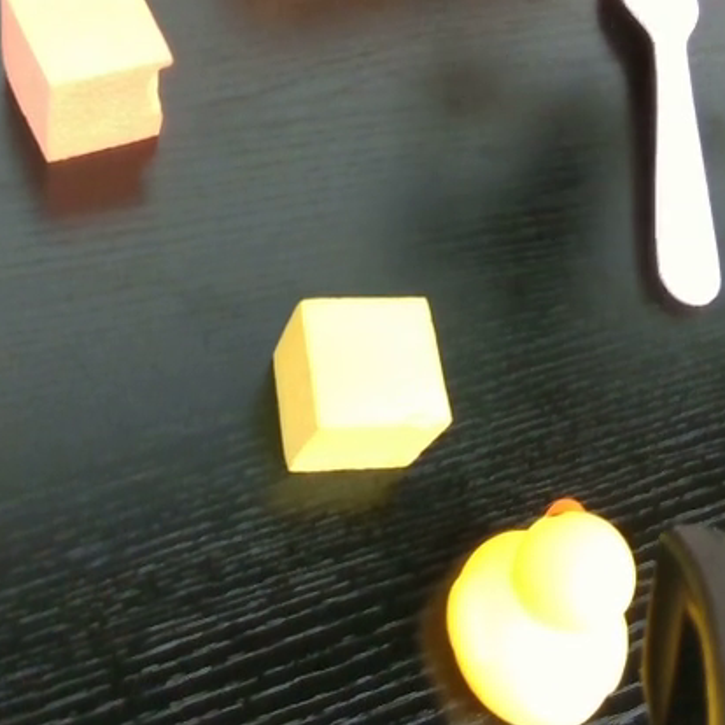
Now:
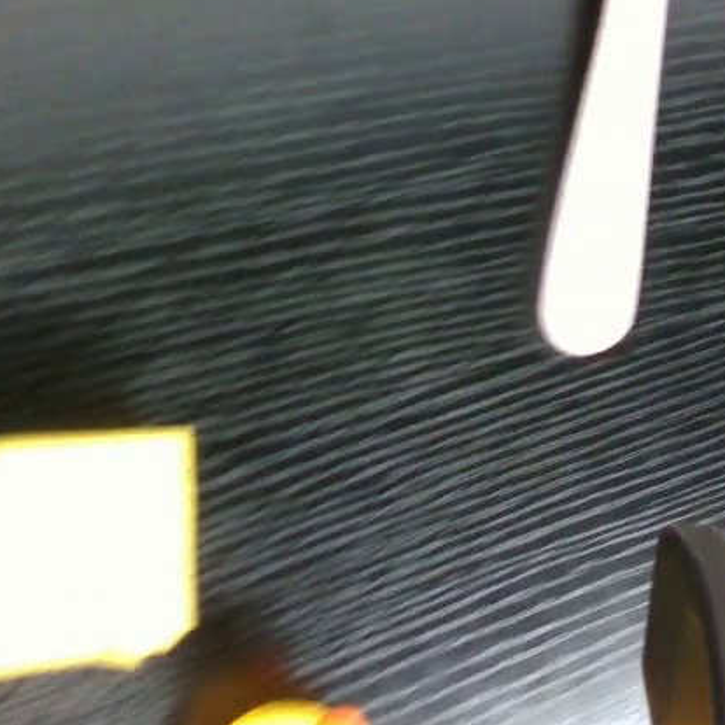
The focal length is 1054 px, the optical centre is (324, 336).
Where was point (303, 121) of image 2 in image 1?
[458, 162]
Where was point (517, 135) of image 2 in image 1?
[608, 171]
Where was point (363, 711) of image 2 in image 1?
hidden
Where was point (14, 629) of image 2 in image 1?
[340, 403]
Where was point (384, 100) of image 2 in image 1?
[510, 150]
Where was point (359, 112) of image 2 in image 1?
[495, 157]
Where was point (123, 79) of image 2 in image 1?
[335, 138]
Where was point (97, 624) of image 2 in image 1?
[394, 405]
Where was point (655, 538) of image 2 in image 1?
out of view
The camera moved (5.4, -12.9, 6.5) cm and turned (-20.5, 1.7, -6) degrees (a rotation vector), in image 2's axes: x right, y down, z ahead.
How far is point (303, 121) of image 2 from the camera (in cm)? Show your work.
Same point in image 1: (458, 162)
Lens distortion: small
With the camera's turn undone = (458, 162) rotated by (20.5, -1.7, 6) degrees = (483, -251)
Shift in y = -251 − 121 = -372 px
Pixels from centre = -251 − 336 = -587 px
Depth = (focal length × move down − pixels from centre × move ahead) ÷ shift = (1054 × (-12.9) − (-587) × 6.5) ÷ (-372) = (-13596.6 − (-3815.5)) ÷ (-372) = -9781.1 ÷ (-372) = 26.3 cm
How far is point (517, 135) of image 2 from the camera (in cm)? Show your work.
Same point in image 1: (608, 171)
Lens distortion: small
With the camera's turn undone = (608, 171) rotated by (20.5, -1.7, 6) degrees = (647, -219)
Shift in y = -219 − 135 = -354 px
Pixels from centre = -219 − 336 = -555 px
Depth = (focal length × move down − pixels from centre × move ahead) ÷ shift = (1054 × (-12.9) − (-555) × 6.5) ÷ (-354) = (-13596.6 − (-3607.5)) ÷ (-354) = -9989.1 ÷ (-354) = 28.2 cm
